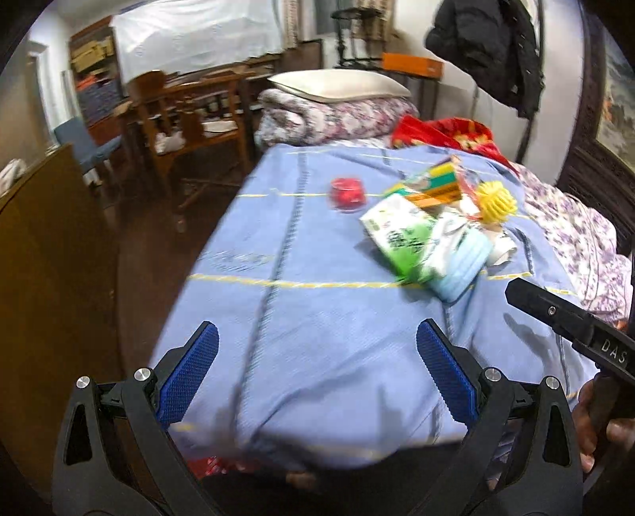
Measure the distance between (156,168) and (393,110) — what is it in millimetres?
1177

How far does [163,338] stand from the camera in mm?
191

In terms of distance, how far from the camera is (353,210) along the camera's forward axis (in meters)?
0.31

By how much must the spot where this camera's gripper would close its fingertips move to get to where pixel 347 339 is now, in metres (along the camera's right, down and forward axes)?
(0.024, 0.035, 0.061)

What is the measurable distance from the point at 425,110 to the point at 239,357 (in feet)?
5.87

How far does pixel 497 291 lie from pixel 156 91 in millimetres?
1124

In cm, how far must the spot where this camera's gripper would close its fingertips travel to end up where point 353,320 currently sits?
8.2

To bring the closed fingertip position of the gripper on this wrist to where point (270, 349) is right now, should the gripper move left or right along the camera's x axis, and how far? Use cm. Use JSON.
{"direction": "left", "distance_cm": 3.9}

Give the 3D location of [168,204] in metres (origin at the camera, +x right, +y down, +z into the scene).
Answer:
(-0.954, -0.317, 1.326)

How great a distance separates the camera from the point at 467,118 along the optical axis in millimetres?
1182

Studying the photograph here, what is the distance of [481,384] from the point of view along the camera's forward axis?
61 mm

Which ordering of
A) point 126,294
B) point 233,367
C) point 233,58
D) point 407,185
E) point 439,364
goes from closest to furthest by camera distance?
1. point 439,364
2. point 233,367
3. point 407,185
4. point 126,294
5. point 233,58

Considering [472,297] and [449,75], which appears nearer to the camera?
[472,297]

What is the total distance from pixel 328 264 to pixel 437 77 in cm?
152.8

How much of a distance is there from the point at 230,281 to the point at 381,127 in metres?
1.11

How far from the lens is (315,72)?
3.202ft

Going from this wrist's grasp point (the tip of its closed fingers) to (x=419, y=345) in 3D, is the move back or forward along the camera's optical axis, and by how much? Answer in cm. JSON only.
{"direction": "back", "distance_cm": 2.4}

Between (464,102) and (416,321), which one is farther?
(464,102)

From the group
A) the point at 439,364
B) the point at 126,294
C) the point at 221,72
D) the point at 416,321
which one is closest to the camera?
the point at 439,364

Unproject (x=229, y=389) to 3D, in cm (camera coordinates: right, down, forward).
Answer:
(-7.0, 10.6, 16.1)

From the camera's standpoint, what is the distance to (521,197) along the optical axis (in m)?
0.43

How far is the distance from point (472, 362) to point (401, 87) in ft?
4.85

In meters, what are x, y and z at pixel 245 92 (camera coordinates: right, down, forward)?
(-0.490, -1.081, 1.320)

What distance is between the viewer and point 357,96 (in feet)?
3.16

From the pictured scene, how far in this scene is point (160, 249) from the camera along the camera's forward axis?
1027mm

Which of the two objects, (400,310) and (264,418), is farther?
(400,310)

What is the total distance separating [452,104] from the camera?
123.0 centimetres
